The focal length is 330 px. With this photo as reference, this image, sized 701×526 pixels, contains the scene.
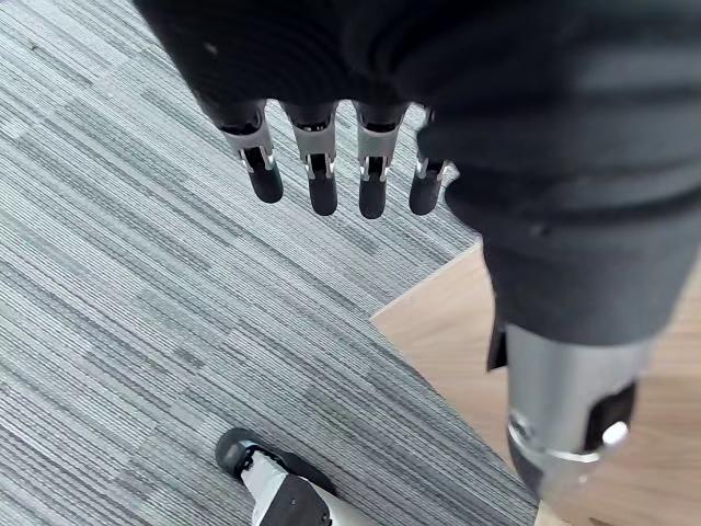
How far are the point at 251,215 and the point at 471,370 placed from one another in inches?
17.58

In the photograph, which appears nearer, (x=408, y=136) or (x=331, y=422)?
(x=331, y=422)

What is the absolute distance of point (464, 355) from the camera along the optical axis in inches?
14.88

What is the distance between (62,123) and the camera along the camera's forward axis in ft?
1.859

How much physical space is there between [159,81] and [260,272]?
1.416ft

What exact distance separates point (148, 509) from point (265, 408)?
18.4 cm

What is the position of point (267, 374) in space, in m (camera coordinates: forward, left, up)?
(0.523, 0.145, -0.158)

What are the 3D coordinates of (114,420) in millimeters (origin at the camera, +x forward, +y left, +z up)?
(455, 336, -201)

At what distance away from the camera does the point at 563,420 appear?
62 mm

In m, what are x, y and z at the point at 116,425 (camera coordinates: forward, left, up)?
(0.454, 0.332, -0.208)

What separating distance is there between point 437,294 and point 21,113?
74.6 cm

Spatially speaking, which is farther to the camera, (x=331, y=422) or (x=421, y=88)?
(x=331, y=422)

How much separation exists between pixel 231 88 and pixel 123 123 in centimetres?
69.4

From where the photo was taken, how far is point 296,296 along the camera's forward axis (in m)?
0.574

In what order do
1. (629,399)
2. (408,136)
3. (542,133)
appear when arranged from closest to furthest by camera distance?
(542,133), (629,399), (408,136)

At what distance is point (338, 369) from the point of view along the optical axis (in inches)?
21.74

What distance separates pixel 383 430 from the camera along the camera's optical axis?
0.540 meters

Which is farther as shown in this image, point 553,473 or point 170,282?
point 170,282

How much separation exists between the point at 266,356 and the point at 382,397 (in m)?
0.203

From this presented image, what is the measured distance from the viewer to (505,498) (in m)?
0.559

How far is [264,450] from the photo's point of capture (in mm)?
482

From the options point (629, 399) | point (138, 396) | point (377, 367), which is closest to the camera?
point (629, 399)

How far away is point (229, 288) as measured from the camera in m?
0.549
